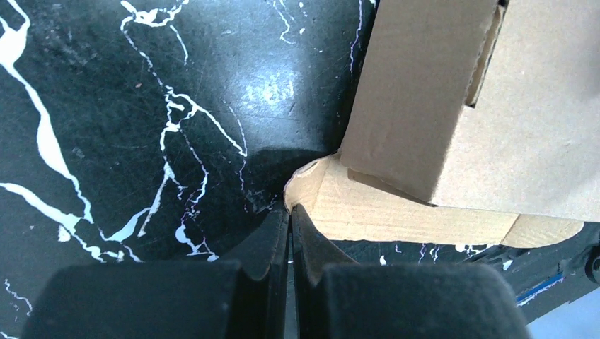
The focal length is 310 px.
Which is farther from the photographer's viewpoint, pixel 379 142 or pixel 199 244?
pixel 199 244

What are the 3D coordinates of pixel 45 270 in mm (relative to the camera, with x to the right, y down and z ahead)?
(-103, 40, 125)

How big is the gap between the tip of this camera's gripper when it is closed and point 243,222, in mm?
23

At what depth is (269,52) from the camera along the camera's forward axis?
0.120 meters

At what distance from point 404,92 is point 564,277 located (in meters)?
0.346

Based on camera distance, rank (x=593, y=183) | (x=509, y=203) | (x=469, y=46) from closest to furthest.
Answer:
1. (x=469, y=46)
2. (x=509, y=203)
3. (x=593, y=183)

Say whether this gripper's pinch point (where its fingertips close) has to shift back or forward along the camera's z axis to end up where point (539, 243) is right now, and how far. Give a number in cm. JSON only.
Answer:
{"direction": "forward", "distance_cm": 10.5}

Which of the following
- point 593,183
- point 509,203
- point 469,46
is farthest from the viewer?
point 593,183

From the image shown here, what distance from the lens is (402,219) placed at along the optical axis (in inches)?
7.23

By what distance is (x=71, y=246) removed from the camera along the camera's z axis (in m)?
0.124

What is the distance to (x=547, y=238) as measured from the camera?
252 mm

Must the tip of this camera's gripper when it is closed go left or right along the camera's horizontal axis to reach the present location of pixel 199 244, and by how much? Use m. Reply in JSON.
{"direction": "left", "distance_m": 0.043}

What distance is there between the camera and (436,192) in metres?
0.092

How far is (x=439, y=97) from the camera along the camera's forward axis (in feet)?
0.309

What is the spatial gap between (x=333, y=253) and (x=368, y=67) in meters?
0.080

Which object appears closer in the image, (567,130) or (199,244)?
(567,130)

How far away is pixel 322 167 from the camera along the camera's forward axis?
147 mm

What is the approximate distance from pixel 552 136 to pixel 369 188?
0.261ft

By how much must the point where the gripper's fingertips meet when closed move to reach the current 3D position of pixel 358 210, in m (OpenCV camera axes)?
(0.038, 0.003, 0.019)

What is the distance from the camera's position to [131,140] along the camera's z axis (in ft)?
0.380

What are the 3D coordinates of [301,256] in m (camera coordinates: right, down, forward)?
(0.002, 0.023, 0.083)

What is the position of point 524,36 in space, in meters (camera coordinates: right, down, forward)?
(0.067, -0.040, 0.088)

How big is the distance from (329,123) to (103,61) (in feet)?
0.300

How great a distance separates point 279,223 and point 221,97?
0.054 metres

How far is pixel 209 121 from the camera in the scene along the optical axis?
0.404 feet

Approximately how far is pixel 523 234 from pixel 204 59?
0.265 m
